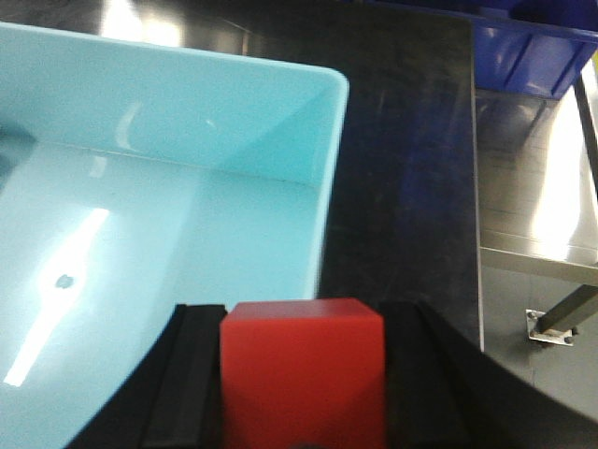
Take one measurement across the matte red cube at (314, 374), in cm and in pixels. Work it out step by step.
Real size ≈ 3.3 cm
Endpoints: (221, 376), (385, 373)
Size in pixels = √((385 - 221)² + (376 - 373)²) = 164 px
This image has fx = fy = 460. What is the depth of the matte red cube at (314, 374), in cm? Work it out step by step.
Depth = focal length × real size / size in pixels = 460 × 3.3 / 164 = 9.3 cm
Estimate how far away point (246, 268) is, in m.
0.307
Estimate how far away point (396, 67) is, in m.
0.439
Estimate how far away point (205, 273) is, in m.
0.305
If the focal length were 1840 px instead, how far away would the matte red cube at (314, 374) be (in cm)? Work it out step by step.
Depth = focal length × real size / size in pixels = 1840 × 3.3 / 164 = 37.0 cm
